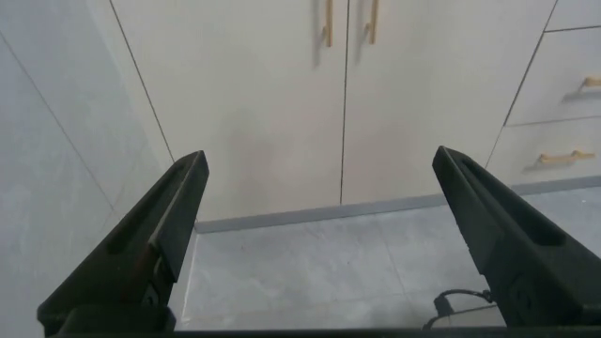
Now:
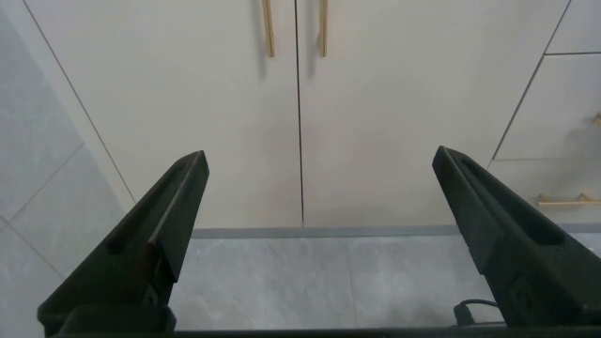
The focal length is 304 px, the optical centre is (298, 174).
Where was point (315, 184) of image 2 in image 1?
[355, 162]
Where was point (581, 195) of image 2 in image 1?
[574, 152]
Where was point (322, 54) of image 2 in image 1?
[371, 42]
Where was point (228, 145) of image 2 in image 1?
[280, 131]
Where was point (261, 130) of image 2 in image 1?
[311, 114]
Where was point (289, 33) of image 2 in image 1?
[342, 25]
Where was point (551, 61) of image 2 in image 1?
[550, 38]
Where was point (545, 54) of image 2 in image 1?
[544, 32]
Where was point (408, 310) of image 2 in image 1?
[444, 267]
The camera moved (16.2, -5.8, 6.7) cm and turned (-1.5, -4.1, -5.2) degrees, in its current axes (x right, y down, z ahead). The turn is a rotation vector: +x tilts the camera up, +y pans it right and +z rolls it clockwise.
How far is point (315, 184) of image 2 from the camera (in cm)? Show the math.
Same point in image 1: (355, 162)
Lens distortion: small
Without the rotation = (355, 162) rotated by (1.5, 4.1, 5.2) degrees = (379, 160)
Shift in x = 379 − 315 = 64 px
Pixels from centre = 379 − 298 = 81 px
Depth = (focal length × move right − pixels from centre × move ahead) / shift = (304 × 16.2 − 81 × 6.7) / 64 = (4924.8 − 542.7) / 64 = 4382.1 / 64 = 68.5 cm
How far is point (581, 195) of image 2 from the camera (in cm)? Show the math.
Same point in image 1: (574, 152)
Lens distortion: too large to triangulate
Depth ≈ 72.7 cm
